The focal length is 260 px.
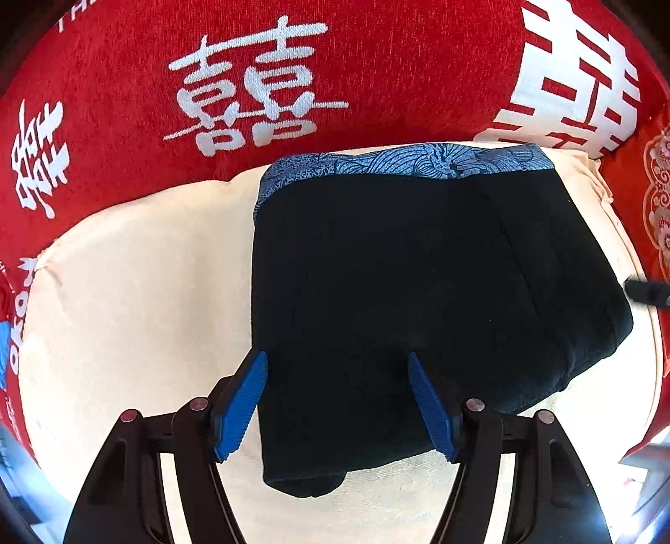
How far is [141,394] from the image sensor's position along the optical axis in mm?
190

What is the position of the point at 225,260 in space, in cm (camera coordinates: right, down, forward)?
(-11.2, -2.5, 24.2)

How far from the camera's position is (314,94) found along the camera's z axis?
0.19m

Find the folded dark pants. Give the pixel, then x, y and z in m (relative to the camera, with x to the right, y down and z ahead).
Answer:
[398, 293], at (0.030, 0.004, 0.124)

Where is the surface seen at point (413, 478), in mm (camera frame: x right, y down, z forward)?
(63, 159, 163)

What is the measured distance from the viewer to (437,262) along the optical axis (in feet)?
0.42

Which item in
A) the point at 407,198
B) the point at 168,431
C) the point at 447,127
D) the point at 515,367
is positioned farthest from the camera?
the point at 447,127

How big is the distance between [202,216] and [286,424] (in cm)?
24.9

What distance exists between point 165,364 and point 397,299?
0.22 meters

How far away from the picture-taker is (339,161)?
0.15 metres

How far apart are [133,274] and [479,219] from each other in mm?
339

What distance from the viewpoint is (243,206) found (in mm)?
261

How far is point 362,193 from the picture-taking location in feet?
0.48

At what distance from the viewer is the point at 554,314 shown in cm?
11.2

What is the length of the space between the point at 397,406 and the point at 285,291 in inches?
3.07

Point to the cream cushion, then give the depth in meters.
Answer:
[126,293], 0.226 meters

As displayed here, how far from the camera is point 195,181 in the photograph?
272mm

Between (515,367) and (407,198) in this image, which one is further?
(407,198)

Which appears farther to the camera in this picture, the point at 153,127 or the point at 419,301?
the point at 153,127

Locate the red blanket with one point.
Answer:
[126,63]
